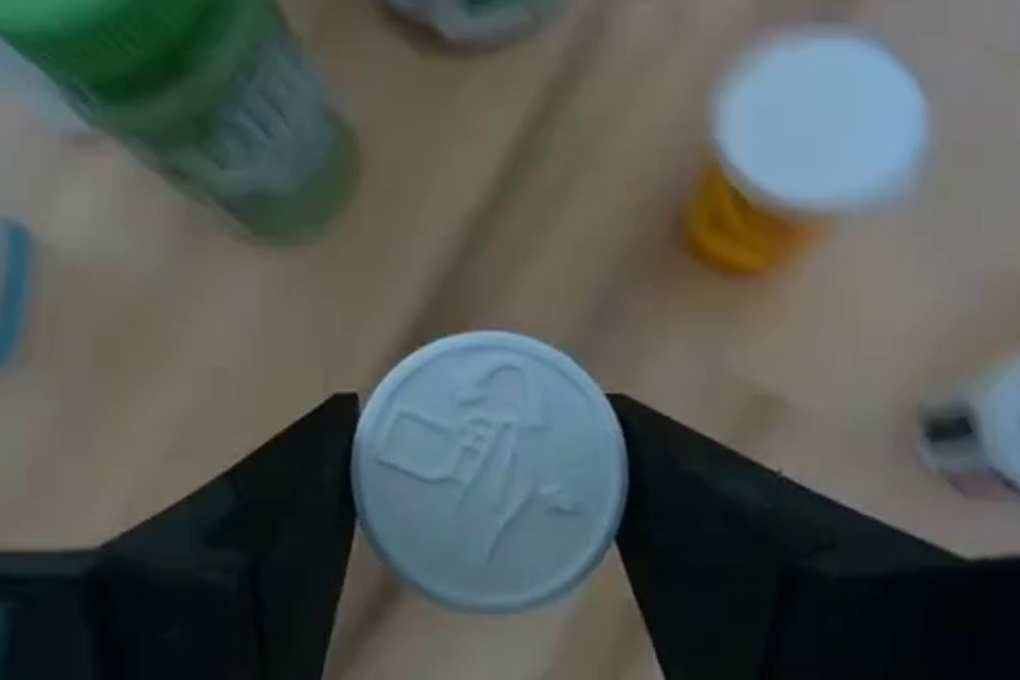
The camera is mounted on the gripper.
Edge to edge, the white-capped bottle spans 1.5 inches.
The white-capped bottle appears at a camera distance of 3.5 inches.
